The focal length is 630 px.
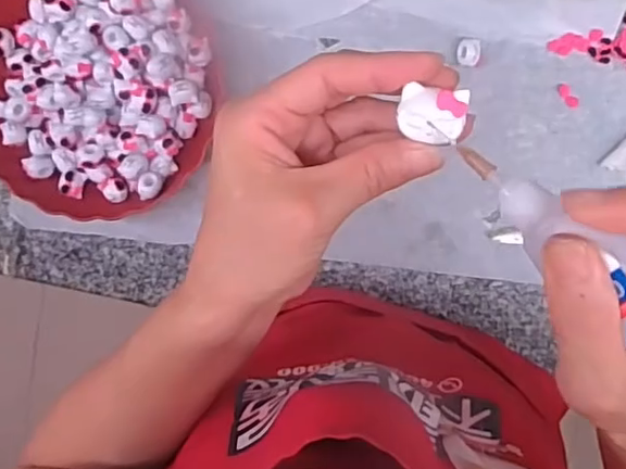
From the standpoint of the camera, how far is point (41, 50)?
0.62 m

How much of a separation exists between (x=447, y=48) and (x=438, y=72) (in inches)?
14.92

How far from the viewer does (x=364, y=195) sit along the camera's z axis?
0.24m

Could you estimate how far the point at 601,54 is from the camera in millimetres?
568

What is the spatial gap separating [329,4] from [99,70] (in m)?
0.22

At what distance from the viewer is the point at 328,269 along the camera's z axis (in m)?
0.63

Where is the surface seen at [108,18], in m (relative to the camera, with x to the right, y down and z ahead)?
(-0.187, -0.197, 0.584)

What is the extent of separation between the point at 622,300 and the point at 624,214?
28mm

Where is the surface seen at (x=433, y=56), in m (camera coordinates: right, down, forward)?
(0.045, -0.066, 0.231)

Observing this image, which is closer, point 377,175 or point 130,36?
point 377,175

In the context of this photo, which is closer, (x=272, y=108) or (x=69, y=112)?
(x=272, y=108)

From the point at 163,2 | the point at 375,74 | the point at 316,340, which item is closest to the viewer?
the point at 375,74

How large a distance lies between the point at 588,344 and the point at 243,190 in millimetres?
131

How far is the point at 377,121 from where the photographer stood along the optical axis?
0.26 metres

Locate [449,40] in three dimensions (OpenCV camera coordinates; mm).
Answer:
(129, -183, 587)

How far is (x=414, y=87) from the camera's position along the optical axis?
0.23 meters

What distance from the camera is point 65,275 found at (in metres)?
0.66

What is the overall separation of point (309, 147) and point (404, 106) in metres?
0.05

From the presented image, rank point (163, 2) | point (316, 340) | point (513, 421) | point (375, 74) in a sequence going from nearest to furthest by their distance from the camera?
point (375, 74)
point (513, 421)
point (316, 340)
point (163, 2)

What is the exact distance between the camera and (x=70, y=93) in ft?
1.92

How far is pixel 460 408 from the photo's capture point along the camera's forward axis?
13.94 inches

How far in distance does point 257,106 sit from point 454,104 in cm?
7.4

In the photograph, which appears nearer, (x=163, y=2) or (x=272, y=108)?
(x=272, y=108)
